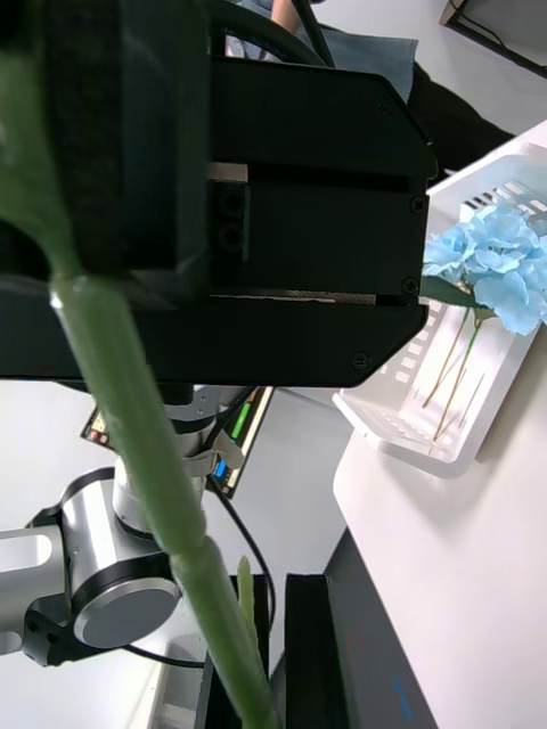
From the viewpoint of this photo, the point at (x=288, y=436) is 2.48 metres away.
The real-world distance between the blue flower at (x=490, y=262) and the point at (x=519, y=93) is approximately 2.34 metres.
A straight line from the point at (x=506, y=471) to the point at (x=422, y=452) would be 0.09 metres long.
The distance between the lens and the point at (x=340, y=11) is 2.03 metres.
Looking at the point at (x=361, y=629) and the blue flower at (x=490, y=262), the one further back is the point at (x=361, y=629).
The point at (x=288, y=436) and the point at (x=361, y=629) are 0.99 metres apart.
